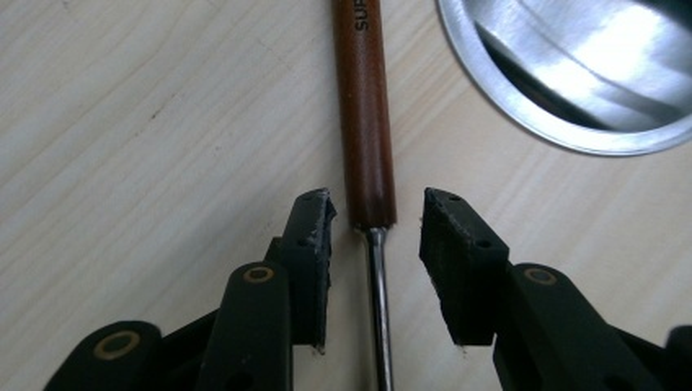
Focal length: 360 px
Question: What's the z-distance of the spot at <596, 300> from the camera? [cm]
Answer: Approx. 14.3 cm.

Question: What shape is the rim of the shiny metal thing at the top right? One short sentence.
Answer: The visible part of its rim is curved, like part of a circle.

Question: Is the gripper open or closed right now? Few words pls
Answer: It's open

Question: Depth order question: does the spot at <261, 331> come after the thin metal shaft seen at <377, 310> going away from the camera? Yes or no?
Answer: No.

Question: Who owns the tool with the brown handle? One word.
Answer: Unknown

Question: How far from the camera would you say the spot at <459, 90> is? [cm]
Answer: Approx. 14.2 cm.

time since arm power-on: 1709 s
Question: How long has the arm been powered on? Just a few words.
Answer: 1709 s

